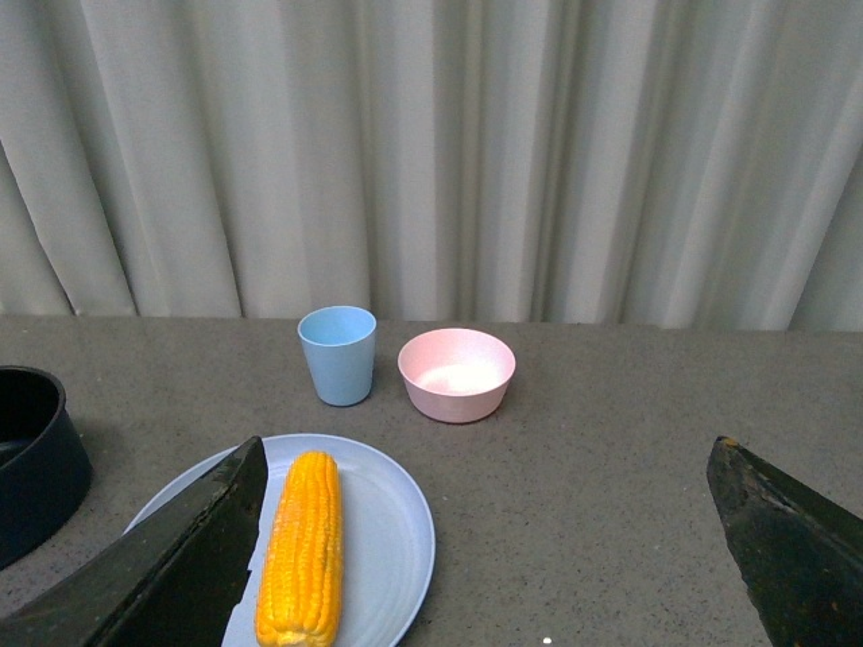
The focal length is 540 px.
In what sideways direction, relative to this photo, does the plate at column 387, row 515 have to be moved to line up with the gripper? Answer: Right
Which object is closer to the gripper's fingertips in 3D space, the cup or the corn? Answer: The corn
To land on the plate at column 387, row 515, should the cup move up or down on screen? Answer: Down
